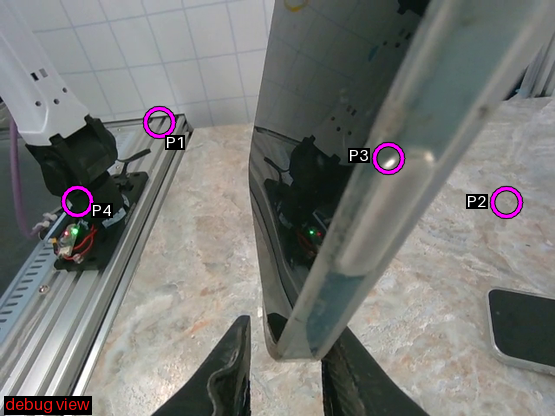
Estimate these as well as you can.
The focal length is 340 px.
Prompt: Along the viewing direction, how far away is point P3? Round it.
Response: 4 cm.

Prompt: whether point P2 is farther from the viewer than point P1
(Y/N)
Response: N.

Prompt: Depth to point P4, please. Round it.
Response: 44 cm.

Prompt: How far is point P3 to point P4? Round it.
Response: 49 cm.

